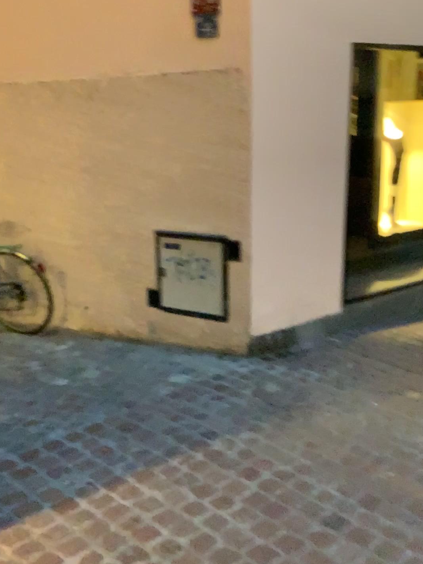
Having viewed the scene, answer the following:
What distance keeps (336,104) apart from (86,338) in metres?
2.30

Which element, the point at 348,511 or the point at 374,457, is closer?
the point at 348,511

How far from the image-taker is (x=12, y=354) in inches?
168

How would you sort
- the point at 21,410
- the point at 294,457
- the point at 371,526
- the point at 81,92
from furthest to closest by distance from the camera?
the point at 81,92, the point at 21,410, the point at 294,457, the point at 371,526

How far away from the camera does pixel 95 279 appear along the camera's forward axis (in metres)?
4.43

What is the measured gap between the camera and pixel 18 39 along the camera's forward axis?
4285 millimetres

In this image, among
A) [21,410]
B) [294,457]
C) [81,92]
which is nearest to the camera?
[294,457]

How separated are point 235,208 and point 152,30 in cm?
116

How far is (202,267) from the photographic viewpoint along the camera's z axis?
13.0 ft

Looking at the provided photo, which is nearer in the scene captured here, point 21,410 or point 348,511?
point 348,511

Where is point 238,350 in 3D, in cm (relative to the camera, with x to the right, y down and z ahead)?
(17, 43, 395)

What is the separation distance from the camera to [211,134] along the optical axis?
371 centimetres

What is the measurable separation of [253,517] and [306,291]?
2.00m

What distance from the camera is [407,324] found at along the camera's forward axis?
451 cm

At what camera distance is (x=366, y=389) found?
347 cm

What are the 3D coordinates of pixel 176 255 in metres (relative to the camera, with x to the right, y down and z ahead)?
(-0.23, -0.17, 4.04)

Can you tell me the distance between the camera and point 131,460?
271 centimetres

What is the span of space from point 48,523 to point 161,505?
414 millimetres

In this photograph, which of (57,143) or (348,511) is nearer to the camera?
(348,511)

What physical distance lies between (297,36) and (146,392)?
2173 millimetres

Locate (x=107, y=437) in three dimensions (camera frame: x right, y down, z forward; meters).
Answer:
(-0.48, 0.72, 2.93)

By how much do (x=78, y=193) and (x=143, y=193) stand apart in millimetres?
555

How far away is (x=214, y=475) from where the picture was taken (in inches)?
102
